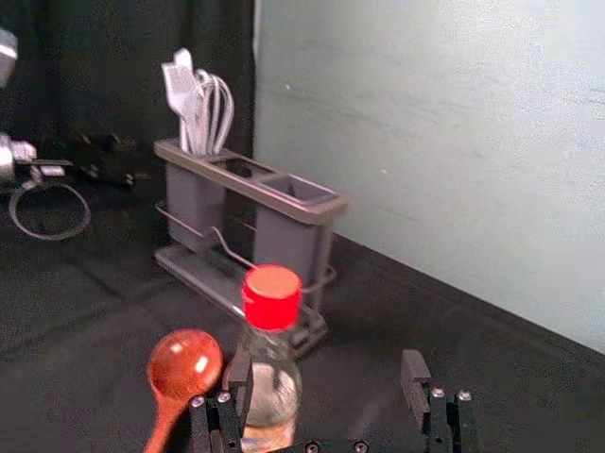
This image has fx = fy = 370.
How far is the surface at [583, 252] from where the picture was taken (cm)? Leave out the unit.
67.7
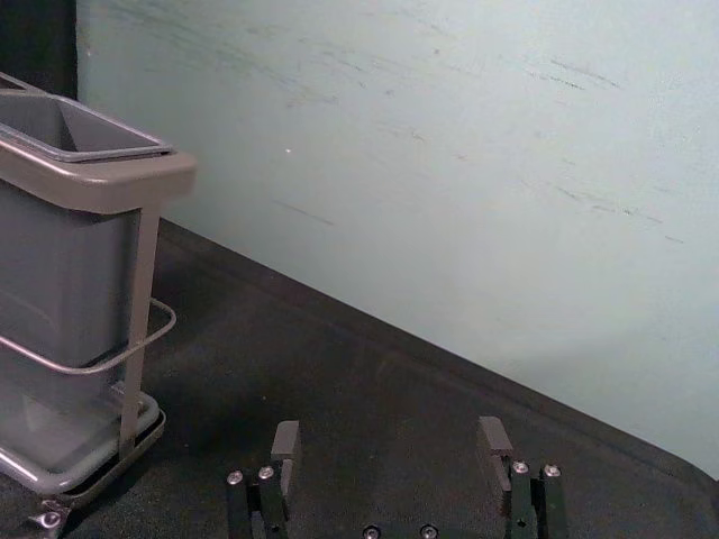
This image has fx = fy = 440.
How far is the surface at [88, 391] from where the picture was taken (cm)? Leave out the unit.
19.8
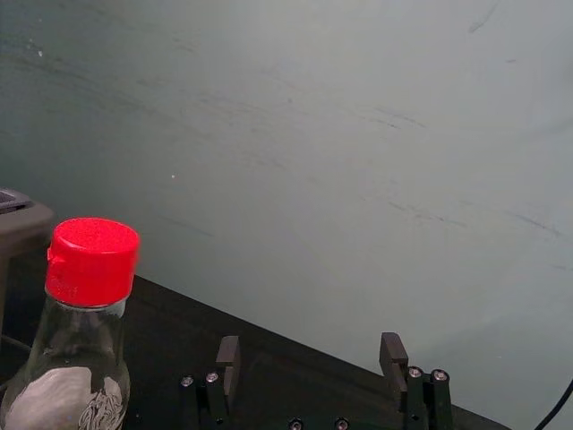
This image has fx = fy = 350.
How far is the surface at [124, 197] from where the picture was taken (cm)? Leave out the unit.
72.2
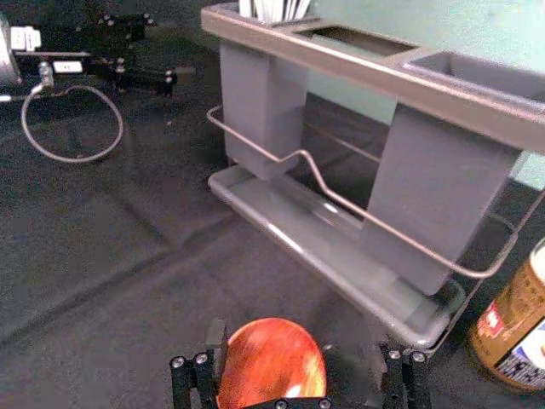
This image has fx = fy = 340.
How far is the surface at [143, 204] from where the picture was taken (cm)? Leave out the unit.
31.8
